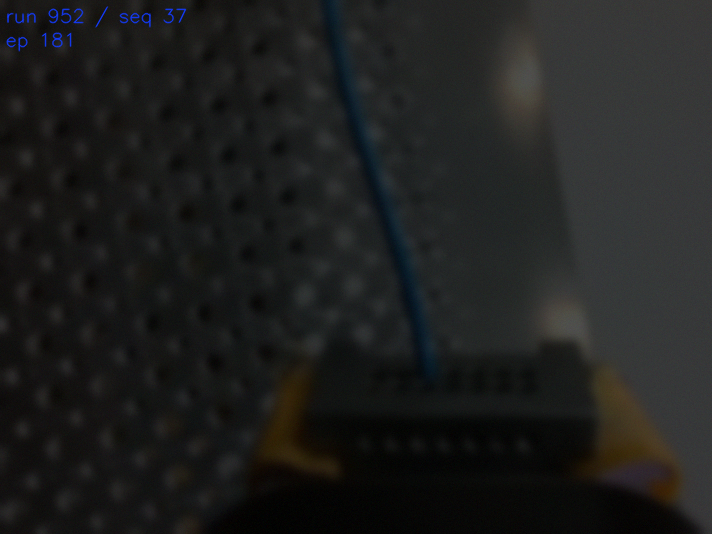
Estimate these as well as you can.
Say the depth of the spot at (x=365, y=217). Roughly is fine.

The camera is 327 mm from the spot at (x=365, y=217).

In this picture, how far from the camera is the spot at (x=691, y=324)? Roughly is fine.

I'd say 343 mm.

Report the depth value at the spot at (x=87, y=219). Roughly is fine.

About 323 mm from the camera.

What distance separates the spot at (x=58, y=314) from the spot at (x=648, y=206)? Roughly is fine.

Roughly 245 mm.

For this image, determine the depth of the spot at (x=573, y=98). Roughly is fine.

342 mm, roughly.

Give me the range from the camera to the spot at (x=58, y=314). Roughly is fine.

Somewhere near 324 mm.

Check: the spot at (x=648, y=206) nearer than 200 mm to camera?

No.

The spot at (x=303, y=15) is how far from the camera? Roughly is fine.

329 mm or so.

